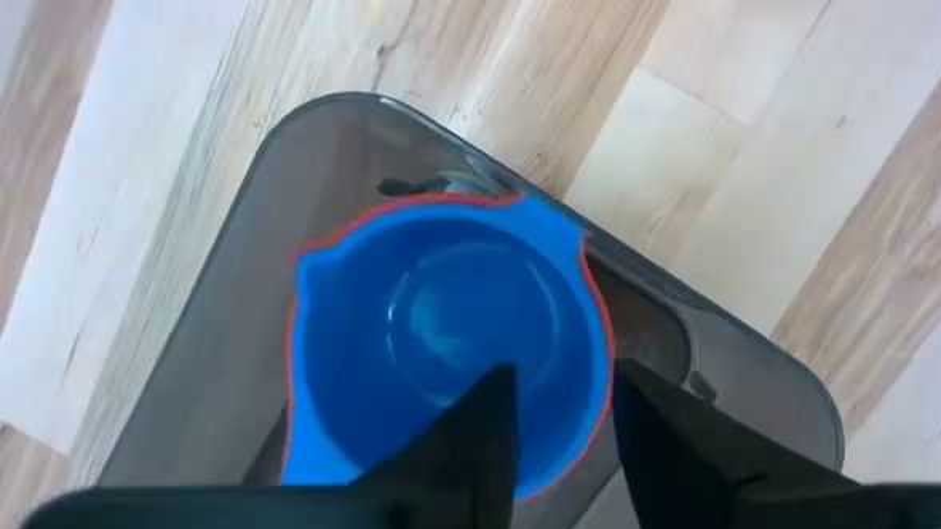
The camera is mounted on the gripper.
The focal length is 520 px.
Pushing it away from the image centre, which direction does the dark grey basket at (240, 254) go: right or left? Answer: left
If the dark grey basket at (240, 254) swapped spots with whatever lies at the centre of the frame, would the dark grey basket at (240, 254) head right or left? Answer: right
